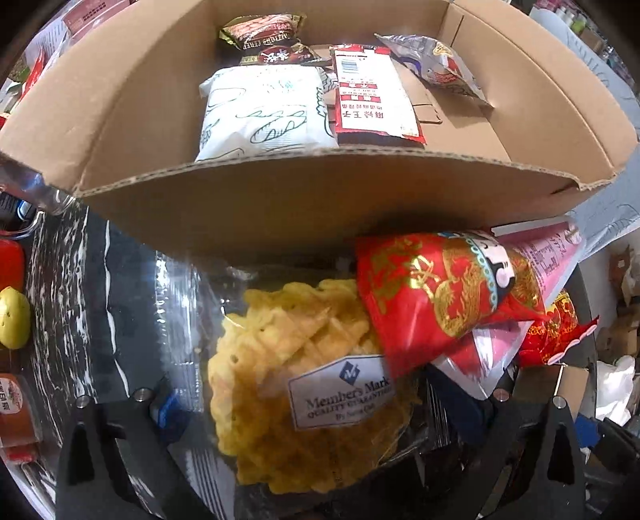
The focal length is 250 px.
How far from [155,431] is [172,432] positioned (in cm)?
1.1

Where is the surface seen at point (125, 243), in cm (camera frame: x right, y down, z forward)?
(-11.2, -1.6, 10.9)

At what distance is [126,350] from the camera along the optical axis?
96 mm

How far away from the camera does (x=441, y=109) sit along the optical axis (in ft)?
0.421

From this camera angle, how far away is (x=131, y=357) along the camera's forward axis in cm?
9.6

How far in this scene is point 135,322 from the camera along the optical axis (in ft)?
0.326

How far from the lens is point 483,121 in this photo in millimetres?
128

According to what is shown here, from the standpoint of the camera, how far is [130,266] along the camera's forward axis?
0.106 m

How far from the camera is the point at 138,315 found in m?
0.100

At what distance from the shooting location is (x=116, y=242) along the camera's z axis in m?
0.109

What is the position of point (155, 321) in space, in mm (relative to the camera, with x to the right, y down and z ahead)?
(-80, 25, 100)

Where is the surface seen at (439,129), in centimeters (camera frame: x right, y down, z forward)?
(7.6, -8.9, 12.3)

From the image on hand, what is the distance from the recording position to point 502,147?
12.3 cm
